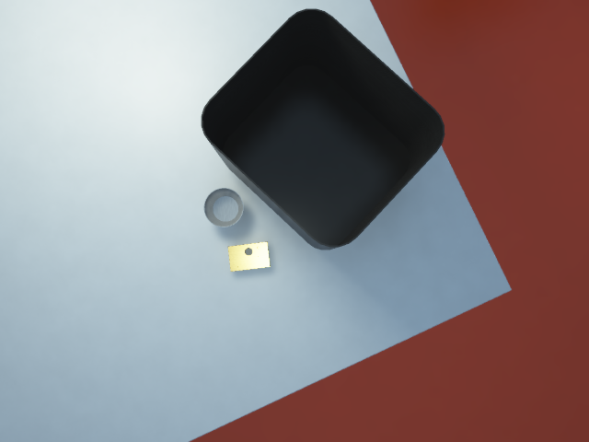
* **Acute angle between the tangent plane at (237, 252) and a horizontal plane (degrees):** 0°
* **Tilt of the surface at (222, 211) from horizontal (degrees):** 0°
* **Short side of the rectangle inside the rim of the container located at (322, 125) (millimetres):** 327 mm
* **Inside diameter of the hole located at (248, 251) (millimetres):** 19 mm
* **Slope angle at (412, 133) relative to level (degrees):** 90°
